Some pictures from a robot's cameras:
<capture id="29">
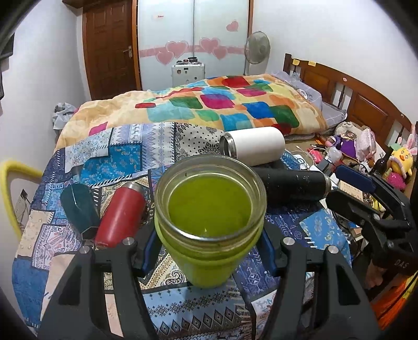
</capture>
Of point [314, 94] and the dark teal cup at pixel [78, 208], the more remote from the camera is point [314, 94].
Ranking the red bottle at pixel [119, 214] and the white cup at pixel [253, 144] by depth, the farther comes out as the white cup.
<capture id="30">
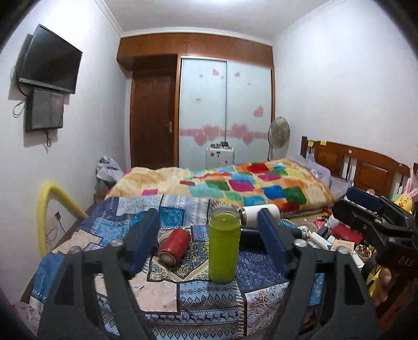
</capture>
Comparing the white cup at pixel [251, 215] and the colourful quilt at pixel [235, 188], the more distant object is the colourful quilt.
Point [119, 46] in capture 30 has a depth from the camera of 171.2 cm.
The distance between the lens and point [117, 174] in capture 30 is 173.6 cm.
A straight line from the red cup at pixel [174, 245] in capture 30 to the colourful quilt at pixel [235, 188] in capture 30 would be 67.6 cm long.
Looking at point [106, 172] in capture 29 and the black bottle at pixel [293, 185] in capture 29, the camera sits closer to the black bottle at pixel [293, 185] in capture 29.
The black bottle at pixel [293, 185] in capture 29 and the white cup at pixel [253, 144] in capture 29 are 11.4 cm apart.
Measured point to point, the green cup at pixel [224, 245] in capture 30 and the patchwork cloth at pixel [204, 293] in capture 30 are 12.5 cm apart.
